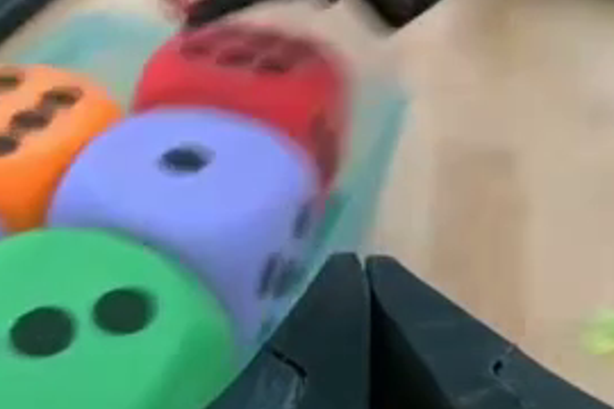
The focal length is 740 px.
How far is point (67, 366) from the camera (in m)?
0.18
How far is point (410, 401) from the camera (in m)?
0.08
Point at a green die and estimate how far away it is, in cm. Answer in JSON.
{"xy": [64, 341], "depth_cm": 18.8}
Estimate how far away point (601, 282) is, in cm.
34.6
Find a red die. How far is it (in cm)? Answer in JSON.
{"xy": [260, 73], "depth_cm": 30.6}
